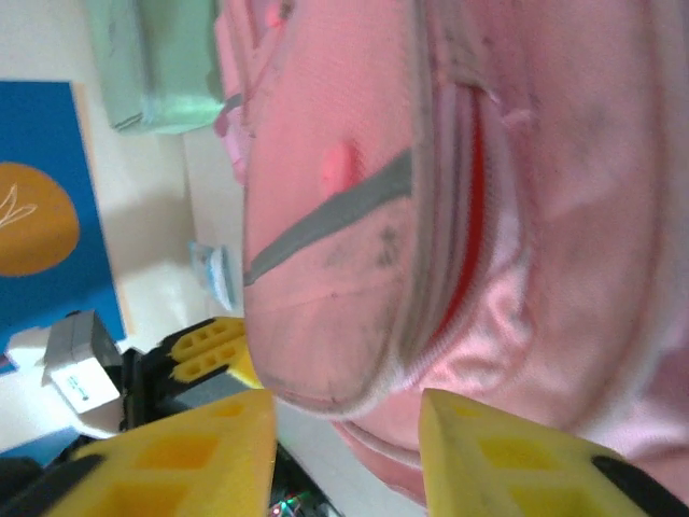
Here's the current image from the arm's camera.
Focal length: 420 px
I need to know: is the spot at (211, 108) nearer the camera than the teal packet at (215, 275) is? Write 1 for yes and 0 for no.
1

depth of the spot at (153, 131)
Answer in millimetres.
The depth is 560mm.

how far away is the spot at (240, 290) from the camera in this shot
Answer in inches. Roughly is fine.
Approximately 23in.

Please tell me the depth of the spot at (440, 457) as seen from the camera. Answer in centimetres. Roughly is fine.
It's about 8cm away.

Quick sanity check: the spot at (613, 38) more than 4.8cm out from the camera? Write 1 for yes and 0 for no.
1

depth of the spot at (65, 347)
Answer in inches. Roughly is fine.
Maybe 9in.

